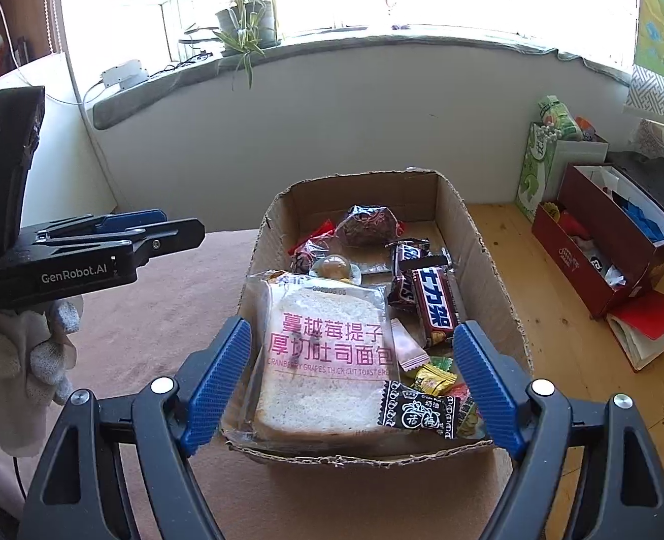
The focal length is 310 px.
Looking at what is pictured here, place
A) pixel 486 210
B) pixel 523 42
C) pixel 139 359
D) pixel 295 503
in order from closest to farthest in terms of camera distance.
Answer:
pixel 295 503 → pixel 139 359 → pixel 523 42 → pixel 486 210

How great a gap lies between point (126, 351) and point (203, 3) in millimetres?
1469

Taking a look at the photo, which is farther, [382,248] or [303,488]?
[382,248]

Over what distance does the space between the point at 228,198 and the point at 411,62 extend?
0.556m

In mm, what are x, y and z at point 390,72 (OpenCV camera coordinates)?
(119, -411, 553)

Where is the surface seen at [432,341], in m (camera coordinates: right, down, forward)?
(0.071, 0.053, 0.213)

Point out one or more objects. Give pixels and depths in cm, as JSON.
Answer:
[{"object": "bagged toast slice", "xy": [328, 351], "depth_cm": 18.1}, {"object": "cardboard box", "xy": [480, 245], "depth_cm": 21.5}, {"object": "green bag", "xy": [541, 163], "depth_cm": 59.1}, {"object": "dark red box", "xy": [612, 250], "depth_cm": 44.2}, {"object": "black-and-white candy", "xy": [417, 410], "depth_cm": 15.9}]

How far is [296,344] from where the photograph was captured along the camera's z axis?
17.8 cm

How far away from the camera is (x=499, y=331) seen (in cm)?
18.3

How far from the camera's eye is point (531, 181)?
0.653 metres

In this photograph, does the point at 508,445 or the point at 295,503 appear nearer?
the point at 508,445

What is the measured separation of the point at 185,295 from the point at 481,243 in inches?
11.30

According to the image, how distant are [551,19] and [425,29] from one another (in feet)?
2.390

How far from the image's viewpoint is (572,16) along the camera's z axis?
798mm

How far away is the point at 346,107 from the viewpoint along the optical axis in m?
0.613

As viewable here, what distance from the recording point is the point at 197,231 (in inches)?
7.24

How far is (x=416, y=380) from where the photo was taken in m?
0.198

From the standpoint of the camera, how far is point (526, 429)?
0.062 m
